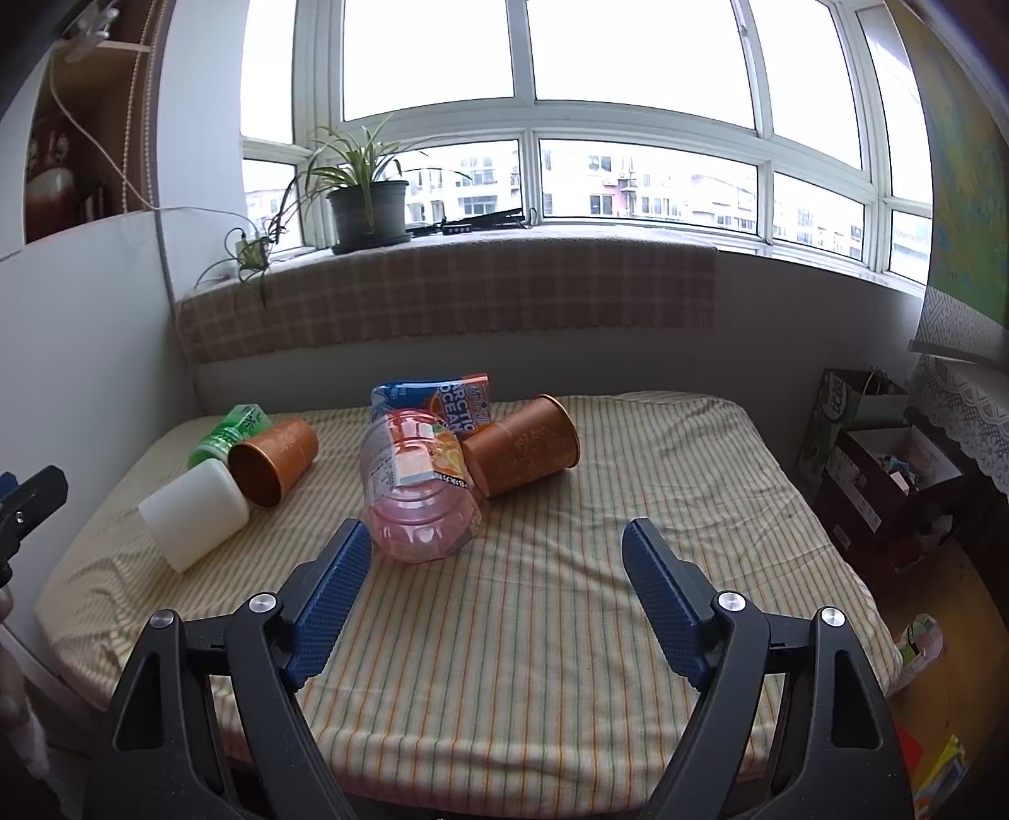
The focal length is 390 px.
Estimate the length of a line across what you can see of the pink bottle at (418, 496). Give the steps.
Actual size ≈ 11.2 cm
Opposite edges: (401, 410), (431, 559)
Apparent size = √((431 - 401)² + (559 - 410)²) = 152 px
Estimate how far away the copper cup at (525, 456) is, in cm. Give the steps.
Actual size ≈ 5.6 cm
Opposite edges: (509, 415), (534, 480)
Apparent size = √((534 - 509)² + (480 - 415)²) = 70 px
Depth = focal length × actual size / apparent size = 390 × 5.6 / 70 = 31.2 cm
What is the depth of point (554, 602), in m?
0.23
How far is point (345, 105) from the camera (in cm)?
90.2
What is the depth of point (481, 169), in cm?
107.1
